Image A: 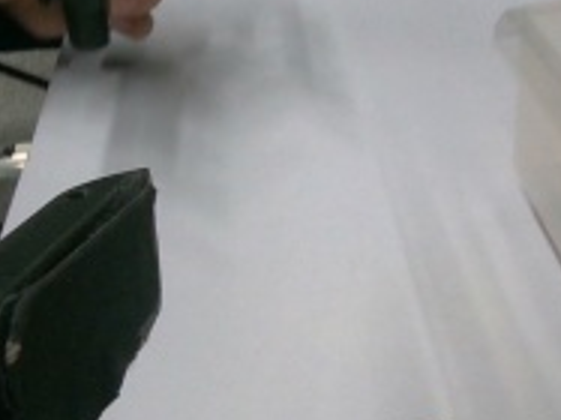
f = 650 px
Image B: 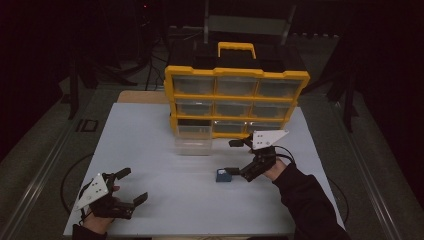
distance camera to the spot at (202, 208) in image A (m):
0.327
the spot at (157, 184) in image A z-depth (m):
0.344
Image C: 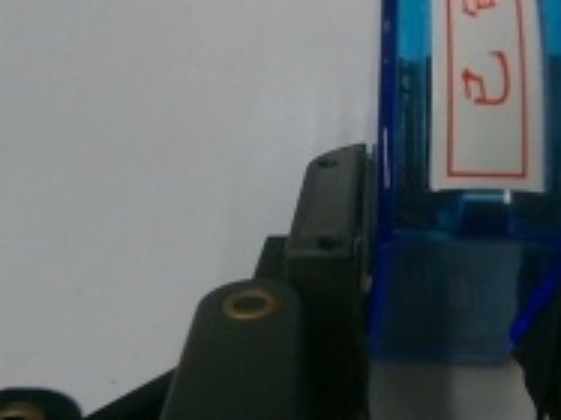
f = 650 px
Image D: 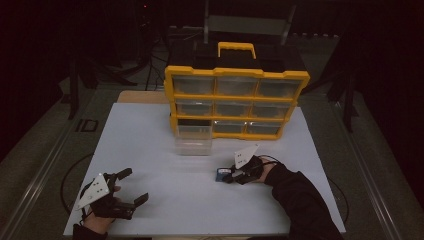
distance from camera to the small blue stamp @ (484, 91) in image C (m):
0.049
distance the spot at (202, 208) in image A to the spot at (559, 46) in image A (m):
0.181
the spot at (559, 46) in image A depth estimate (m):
0.250
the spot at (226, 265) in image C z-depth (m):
0.117
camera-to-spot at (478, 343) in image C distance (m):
0.082
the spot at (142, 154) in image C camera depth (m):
0.129
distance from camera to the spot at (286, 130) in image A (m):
0.364
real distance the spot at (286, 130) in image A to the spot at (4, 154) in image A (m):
1.245
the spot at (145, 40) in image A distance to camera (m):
0.453
